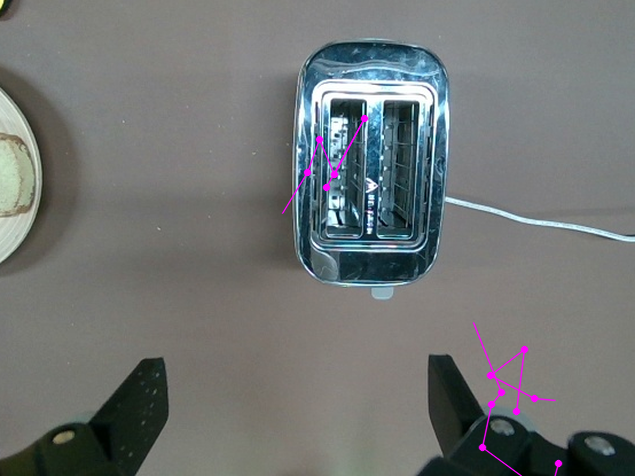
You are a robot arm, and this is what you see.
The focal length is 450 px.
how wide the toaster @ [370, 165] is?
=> 6.1 inches.
